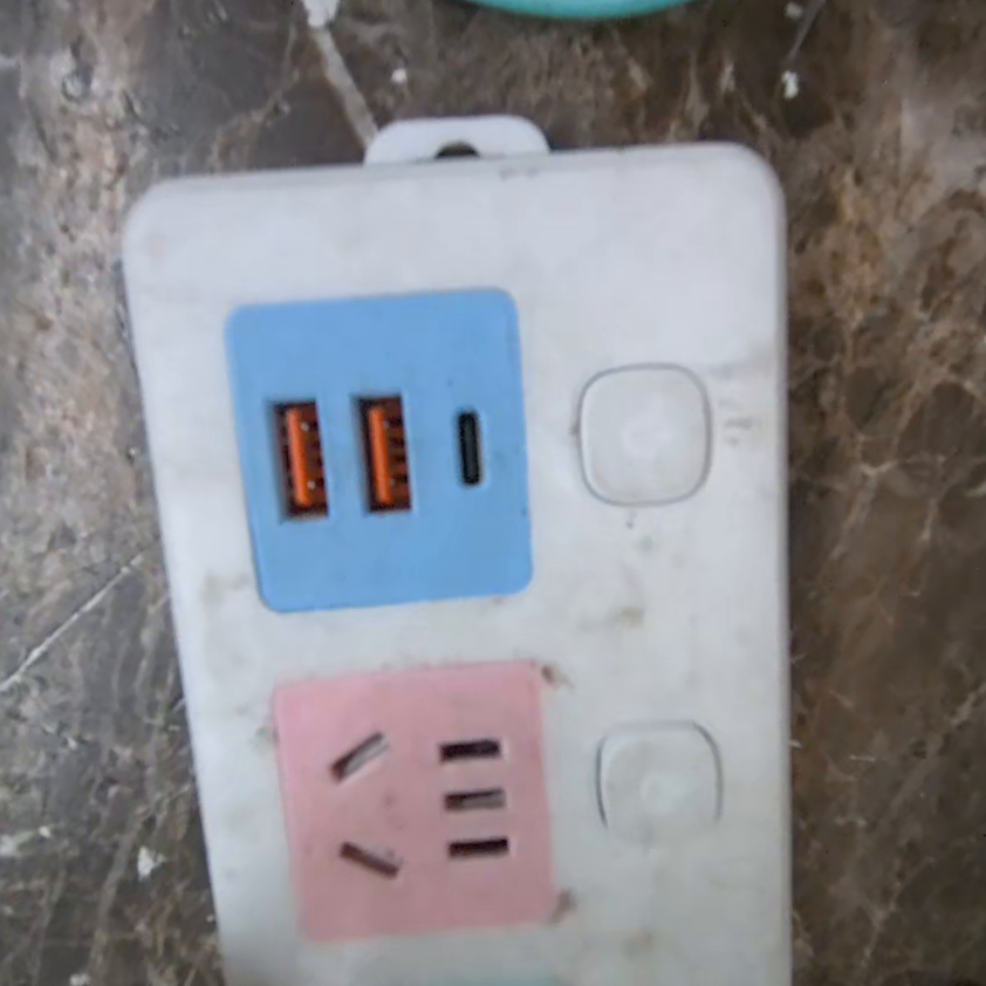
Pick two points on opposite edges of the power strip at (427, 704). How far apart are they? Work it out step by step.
Physical size: about 7.2 cm
Endpoints: (188, 707), (786, 701)
Size in pixels = sqrt((786 - 188)^2 + (707 - 701)^2) = 598 px
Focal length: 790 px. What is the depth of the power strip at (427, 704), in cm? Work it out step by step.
Depth = focal length * physical size / size in pixels = 790 * 7.2 / 598 = 9.5 cm
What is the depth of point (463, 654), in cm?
9.3
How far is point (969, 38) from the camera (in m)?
0.117
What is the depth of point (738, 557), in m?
0.094
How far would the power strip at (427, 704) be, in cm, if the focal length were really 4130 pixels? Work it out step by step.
Depth = focal length * physical size / size in pixels = 4130 * 7.2 / 598 = 49.7 cm
